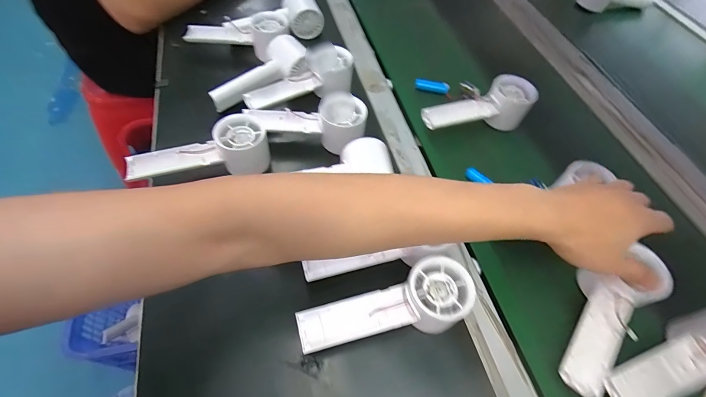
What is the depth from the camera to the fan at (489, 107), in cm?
48.2
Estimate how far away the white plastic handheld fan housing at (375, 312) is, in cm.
32.3
